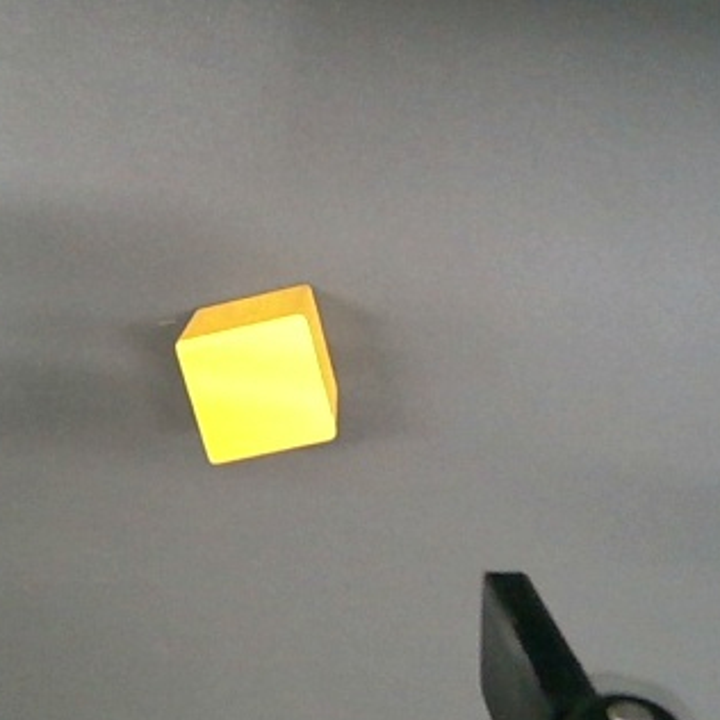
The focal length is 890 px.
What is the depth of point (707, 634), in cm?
38.3
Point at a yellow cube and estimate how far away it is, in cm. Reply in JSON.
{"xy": [254, 352], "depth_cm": 31.5}
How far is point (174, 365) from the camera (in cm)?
37.4
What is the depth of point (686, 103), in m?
0.339
